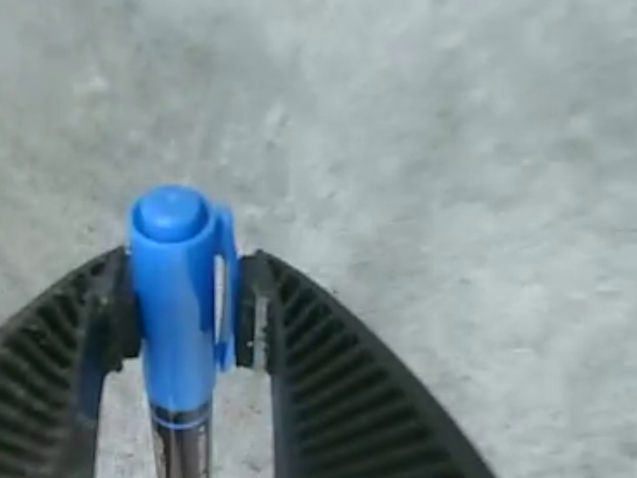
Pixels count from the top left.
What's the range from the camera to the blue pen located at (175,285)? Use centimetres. 12.5 cm
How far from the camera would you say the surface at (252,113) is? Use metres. 0.191 m
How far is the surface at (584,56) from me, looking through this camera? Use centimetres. 19.3 cm
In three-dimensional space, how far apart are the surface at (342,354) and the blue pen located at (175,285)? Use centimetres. 3.0 cm
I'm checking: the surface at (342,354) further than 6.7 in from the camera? No
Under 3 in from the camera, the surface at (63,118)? No
